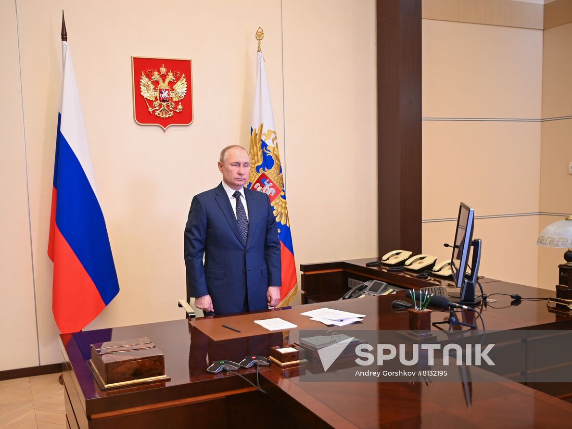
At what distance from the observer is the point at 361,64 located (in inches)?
203

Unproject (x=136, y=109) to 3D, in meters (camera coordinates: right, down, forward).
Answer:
(-1.21, -0.85, 4.33)

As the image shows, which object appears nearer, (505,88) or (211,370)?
(211,370)

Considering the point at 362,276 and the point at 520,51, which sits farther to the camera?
the point at 520,51

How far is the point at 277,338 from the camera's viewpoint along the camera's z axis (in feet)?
7.34

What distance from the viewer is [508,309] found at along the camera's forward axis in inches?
110

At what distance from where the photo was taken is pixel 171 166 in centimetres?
450

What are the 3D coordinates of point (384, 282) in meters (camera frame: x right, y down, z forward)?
(0.74, 0.50, 4.04)

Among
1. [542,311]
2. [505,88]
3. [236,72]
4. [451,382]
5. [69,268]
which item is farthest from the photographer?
[505,88]

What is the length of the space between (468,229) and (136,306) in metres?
2.86

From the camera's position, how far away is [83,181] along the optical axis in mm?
3990

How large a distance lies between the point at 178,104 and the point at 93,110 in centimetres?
68

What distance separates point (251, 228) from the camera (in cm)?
327

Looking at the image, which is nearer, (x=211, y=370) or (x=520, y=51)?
(x=211, y=370)

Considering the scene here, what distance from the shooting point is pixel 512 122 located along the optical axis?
19.1 feet

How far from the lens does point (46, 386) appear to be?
3.97m

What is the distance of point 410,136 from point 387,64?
72 centimetres

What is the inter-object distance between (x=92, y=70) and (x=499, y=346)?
11.5ft

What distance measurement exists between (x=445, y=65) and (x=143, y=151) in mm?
3113

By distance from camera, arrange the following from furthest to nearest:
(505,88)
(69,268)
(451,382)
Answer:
1. (505,88)
2. (69,268)
3. (451,382)

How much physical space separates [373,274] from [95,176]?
91.0 inches

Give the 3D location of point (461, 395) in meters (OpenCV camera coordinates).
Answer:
(0.52, 0.53, 1.60)

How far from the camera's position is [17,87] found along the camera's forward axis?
402cm
